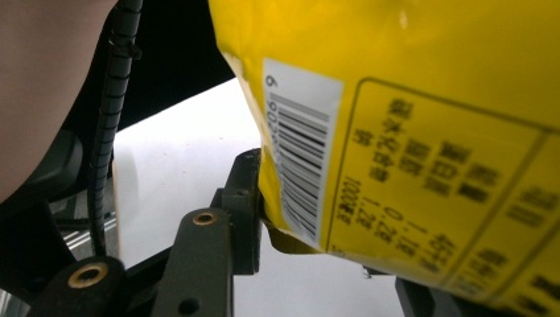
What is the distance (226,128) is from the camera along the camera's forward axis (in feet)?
1.05

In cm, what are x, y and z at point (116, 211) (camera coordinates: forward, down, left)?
(27.6, 5.2, 15.7)

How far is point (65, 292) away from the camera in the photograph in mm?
56

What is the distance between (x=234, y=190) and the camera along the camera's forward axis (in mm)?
89

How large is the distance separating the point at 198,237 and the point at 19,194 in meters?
0.24

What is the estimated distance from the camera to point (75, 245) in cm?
112.9

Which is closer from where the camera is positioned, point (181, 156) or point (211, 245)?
point (211, 245)

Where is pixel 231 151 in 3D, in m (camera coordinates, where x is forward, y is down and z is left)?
(0.292, -0.007, 0.048)

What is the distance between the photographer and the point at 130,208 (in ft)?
0.90

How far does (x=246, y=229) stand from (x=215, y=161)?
21.1 centimetres

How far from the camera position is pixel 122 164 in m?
0.32

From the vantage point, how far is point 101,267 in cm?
6.2

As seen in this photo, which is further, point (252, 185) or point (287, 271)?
point (287, 271)

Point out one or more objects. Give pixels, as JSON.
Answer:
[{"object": "barcode", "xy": [300, 152]}]

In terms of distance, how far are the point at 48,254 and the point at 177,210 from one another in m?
0.18

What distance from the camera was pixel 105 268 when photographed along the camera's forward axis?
0.202 feet

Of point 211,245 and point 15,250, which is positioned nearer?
point 211,245

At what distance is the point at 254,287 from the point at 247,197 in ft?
0.43
